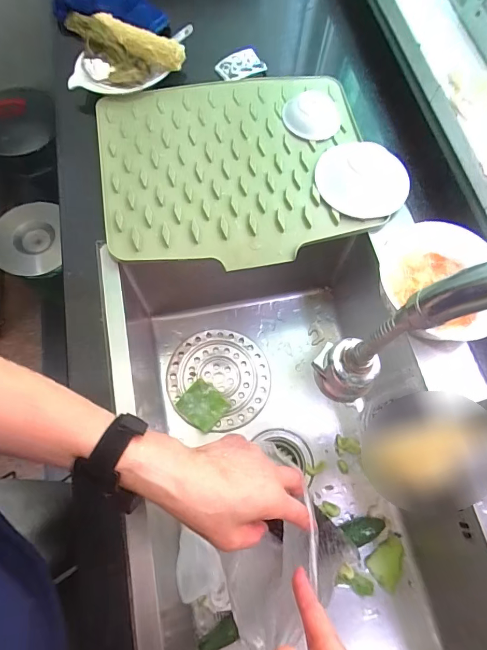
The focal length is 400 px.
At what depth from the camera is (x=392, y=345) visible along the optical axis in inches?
20.89

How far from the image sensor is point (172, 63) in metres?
0.621

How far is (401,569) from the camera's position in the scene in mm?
571

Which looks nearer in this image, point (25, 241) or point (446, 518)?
point (446, 518)

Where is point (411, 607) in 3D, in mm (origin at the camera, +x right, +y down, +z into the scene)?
(237, 399, 559)

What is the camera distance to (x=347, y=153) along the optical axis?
1.807 feet

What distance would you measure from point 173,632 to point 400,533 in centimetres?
34.9

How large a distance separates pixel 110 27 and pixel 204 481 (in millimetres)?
673

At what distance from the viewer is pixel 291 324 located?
0.709m

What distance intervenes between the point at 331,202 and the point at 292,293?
19.7 centimetres

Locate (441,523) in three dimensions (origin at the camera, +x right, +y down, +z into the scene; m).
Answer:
(0.297, 0.298, 0.594)

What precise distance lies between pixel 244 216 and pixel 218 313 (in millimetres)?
206

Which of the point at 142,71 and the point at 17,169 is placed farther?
the point at 17,169

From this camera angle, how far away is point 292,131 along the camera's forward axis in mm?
613

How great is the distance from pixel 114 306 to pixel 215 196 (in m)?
0.216

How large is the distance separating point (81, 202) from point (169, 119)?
22.1cm

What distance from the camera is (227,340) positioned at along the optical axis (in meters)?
0.686

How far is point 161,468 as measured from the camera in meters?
0.308

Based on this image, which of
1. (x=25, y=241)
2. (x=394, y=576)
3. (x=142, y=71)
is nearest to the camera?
(x=394, y=576)

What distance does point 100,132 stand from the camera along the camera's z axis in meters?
0.610

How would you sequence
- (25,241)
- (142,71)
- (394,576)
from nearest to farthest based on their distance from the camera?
1. (394,576)
2. (142,71)
3. (25,241)

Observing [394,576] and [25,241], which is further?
[25,241]

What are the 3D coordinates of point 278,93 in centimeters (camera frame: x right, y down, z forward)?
(5.7, -37.1, 63.4)
